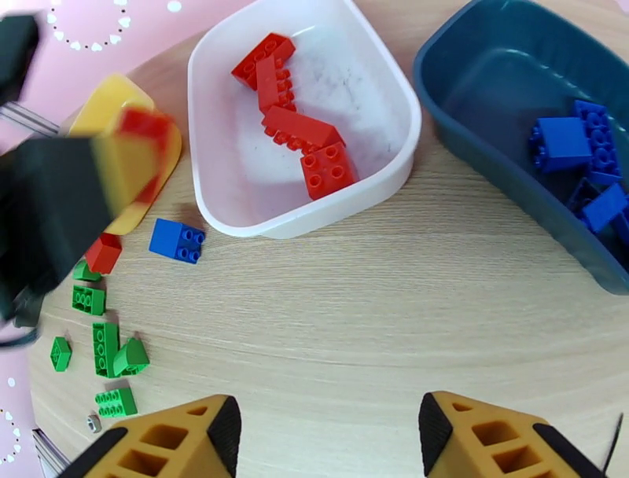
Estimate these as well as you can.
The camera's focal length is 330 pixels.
Q: Taking the teal tray at (472,150) as reference, does the red lego at (102,254) lie to the right or left of it in the picture?
A: Left.
Q: Judging by the camera view, is the blue lego at (178,240) farther away than 10 centimeters from the gripper's fingertips, straight-line? (yes/no)
A: Yes.
Q: Tell me if the teal tray at (472,150) is up or down from the red lego at (102,254) in this photo.
A: Up.
Q: Which way, closer to the camera or farther from it, must the teal tray at (472,150) be carried to arrive at the red lego at (102,254)?
A: Farther.
